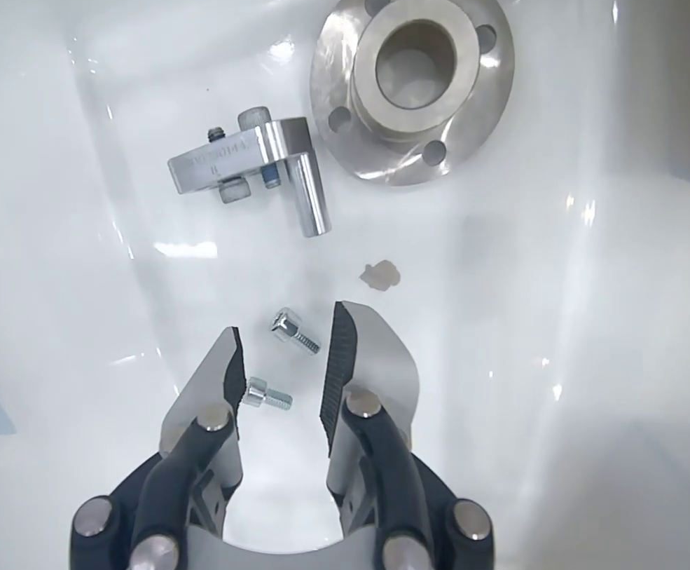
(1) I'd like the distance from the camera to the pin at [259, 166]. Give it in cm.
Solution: 9.6
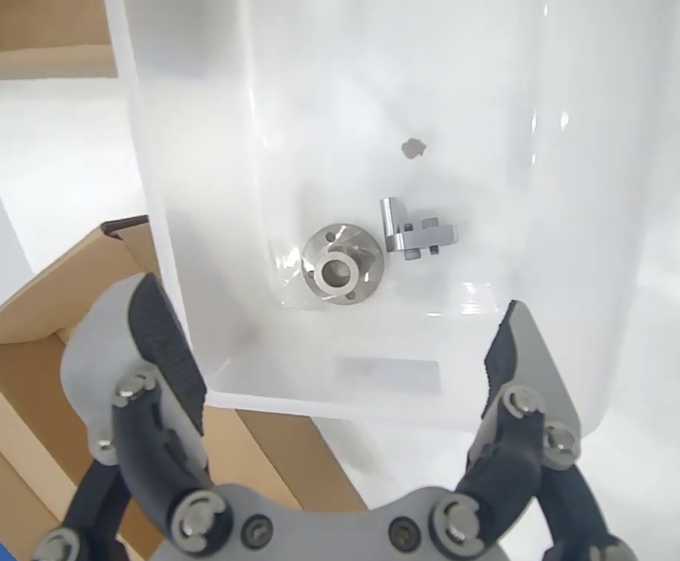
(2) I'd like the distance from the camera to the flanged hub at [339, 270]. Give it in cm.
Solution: 23.1
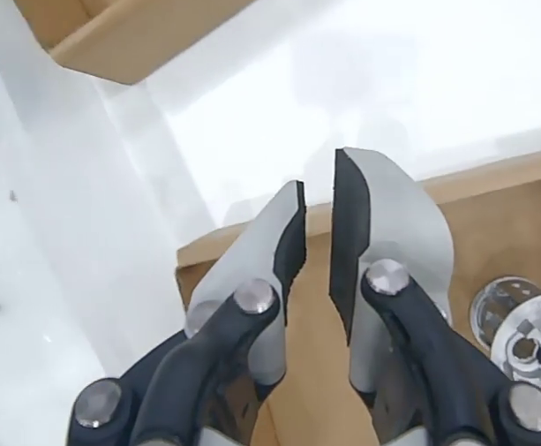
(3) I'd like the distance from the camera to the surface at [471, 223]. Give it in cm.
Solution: 22.3
